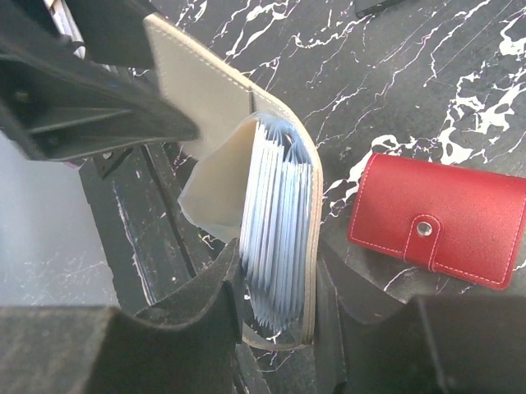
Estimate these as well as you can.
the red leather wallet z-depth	9 inches.
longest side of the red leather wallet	4 inches.
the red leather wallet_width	3 inches.
